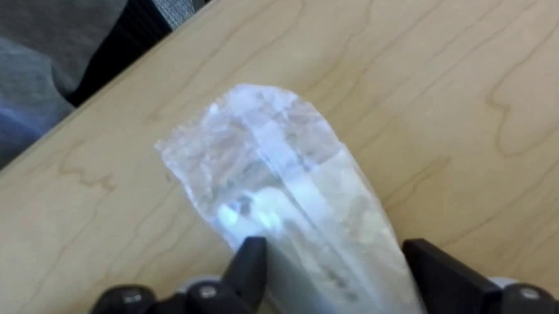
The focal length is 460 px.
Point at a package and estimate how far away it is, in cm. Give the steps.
Location: (311, 214)
Opposite edges: (271, 285), (382, 208)
Apparent size = sqrt((382 - 271)**2 + (285 - 208)**2) = 135 px
Real size ~ 4.6 cm
Depth = focal length * real size / apparent size = 460 * 4.6 / 135 = 15.7 cm
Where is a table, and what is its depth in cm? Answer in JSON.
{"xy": [500, 106], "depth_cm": 17.5}
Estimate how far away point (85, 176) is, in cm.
17.3
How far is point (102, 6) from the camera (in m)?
0.187
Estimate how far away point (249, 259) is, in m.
0.143
